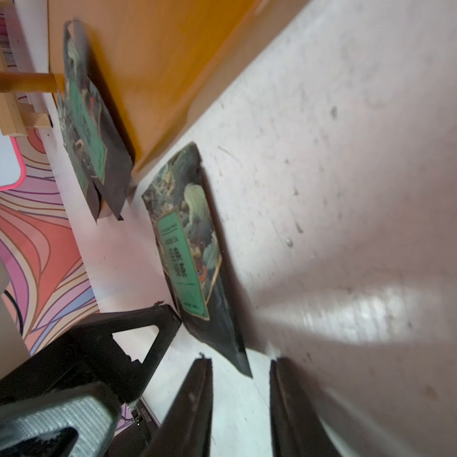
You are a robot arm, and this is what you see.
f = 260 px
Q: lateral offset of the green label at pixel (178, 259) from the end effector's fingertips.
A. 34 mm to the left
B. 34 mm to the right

A.

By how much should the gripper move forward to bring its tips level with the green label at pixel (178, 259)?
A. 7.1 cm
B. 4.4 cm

B.

